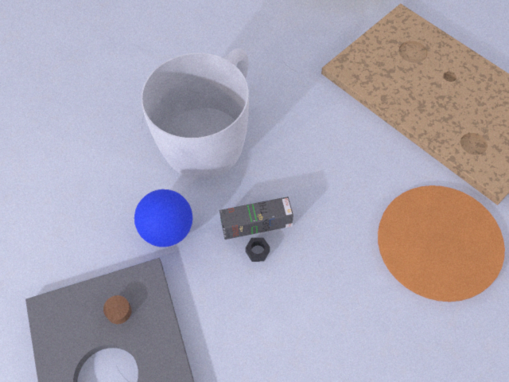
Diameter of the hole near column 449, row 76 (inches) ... 0.4
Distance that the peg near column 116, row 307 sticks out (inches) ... 0.4
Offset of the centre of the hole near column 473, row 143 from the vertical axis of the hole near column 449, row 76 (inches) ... 2.7
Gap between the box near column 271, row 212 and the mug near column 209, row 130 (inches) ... 1.4
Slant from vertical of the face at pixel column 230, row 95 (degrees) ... 6
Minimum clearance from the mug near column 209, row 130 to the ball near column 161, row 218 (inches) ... 0.9
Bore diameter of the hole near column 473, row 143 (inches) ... 0.8
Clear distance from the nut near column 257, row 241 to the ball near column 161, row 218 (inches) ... 1.7
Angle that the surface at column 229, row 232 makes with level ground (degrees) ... 90
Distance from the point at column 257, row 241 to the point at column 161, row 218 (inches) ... 3.0
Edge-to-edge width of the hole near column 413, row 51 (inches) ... 1.0
